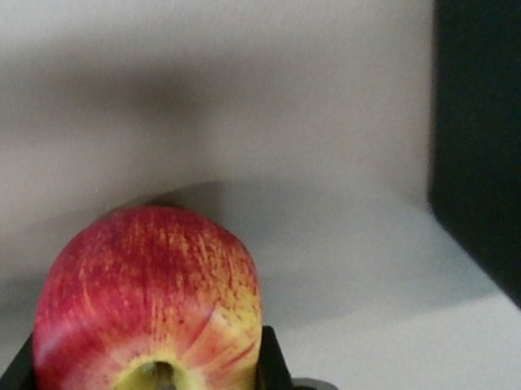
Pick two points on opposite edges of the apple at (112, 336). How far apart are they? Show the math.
True size ≈ 6.1 cm
Endpoints: (33, 336), (260, 336)
Size in pixels = 260 - 33 = 227 px
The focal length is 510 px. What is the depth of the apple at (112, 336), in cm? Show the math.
Depth = focal length · true size / size in pixels = 510 · 6.1 / 227 = 13.7 cm
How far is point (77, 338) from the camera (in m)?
0.126
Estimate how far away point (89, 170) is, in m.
0.174
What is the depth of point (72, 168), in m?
0.173
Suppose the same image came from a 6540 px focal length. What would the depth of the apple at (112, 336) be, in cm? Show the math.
Depth = focal length · true size / size in pixels = 6540 · 6.1 / 227 = 175.7 cm
